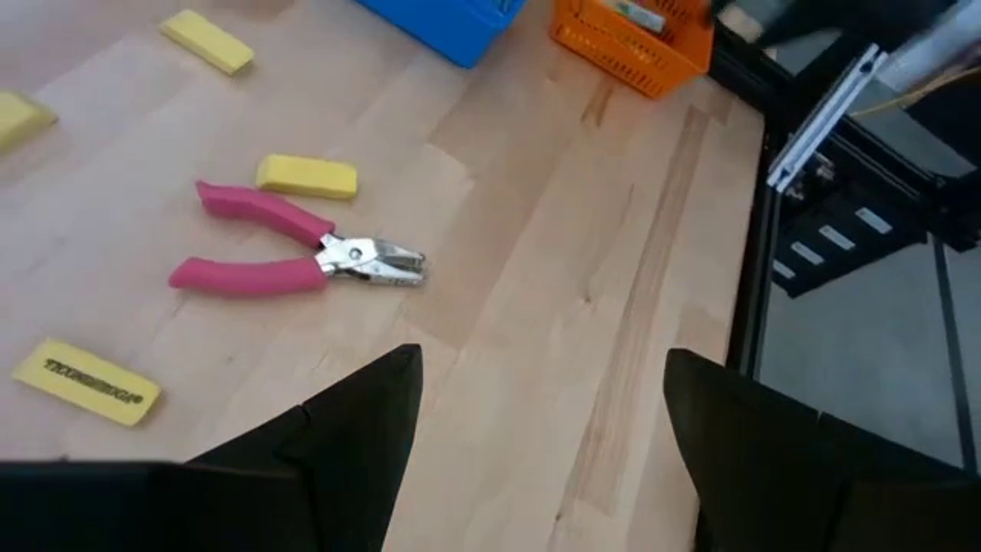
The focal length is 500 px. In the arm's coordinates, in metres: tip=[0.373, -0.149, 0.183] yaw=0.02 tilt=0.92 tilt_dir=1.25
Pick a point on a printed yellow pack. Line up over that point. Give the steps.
Printed yellow pack: at (88, 382)
Where the gripper would land: (370, 474)
Offset right in the image ≈ -0.135 m
Offset up in the image ≈ 0.032 m
Image right, in the arm's axes = (cos(yaw), sin(yaw)) = (cos(0.02), sin(0.02)) = (1.000, 0.020)
Image up, in the arm's axes = (-sin(yaw), cos(yaw)) = (-0.020, 1.000)
Move = offset right * image right + offset up * image up = -0.135 * (1.000, 0.020) + 0.032 * (-0.020, 1.000) = (-0.136, 0.029) m
Goal = tip + move = (0.373, -0.149) + (-0.136, 0.029) = (0.237, -0.120) m
Distance to move = sqrt((-0.136)^2 + 0.029^2) = 0.139 m
Lined up already (within 0.02 m)? 0.139 >= 0.02, so no
